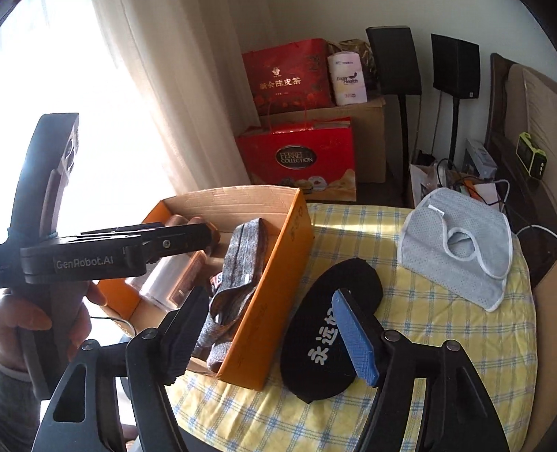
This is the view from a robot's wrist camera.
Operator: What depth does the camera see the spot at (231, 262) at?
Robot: approx. 31.7 cm
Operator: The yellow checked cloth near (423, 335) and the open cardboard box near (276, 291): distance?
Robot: approx. 18.3 cm
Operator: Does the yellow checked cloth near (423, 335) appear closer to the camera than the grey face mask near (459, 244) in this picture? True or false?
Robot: true
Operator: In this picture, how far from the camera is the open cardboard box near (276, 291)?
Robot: approx. 22.5 cm
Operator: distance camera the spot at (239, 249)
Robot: approx. 33.7 cm
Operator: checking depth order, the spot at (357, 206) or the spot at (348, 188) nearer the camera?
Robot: the spot at (357, 206)
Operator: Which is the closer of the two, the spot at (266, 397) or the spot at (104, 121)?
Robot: the spot at (266, 397)
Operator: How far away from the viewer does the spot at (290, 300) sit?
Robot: approx. 26.5 cm
